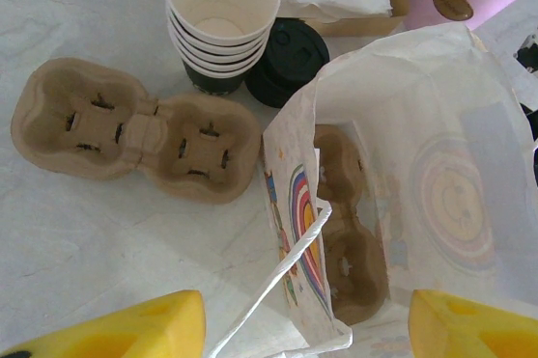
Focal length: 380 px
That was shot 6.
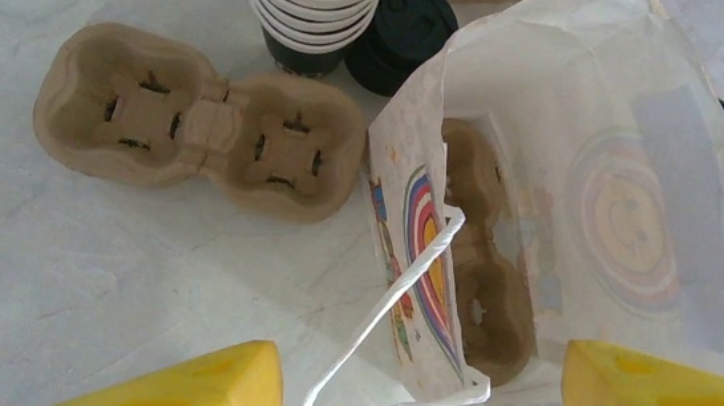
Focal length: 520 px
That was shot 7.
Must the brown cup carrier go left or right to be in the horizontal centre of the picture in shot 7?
right
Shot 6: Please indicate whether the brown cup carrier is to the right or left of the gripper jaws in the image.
left
